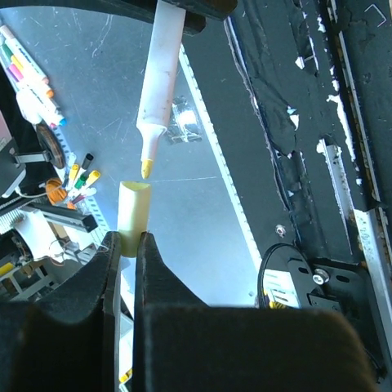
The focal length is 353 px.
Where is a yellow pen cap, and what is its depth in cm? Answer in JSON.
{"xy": [134, 208], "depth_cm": 13.7}
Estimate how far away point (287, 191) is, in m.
0.296
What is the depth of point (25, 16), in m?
0.490
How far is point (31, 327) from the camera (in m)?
0.035
